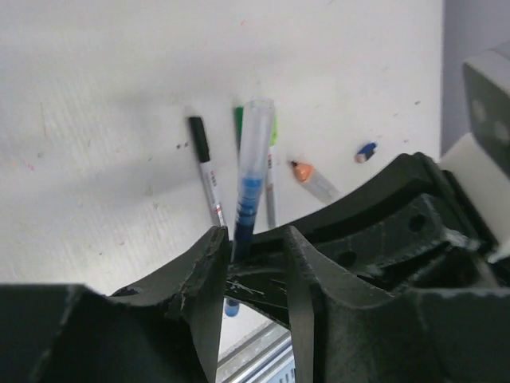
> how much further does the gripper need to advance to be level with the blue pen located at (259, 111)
Roughly 0.5 inches
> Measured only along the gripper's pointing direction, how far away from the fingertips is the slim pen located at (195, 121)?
Roughly 5.5 inches
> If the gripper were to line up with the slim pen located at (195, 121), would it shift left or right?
Left
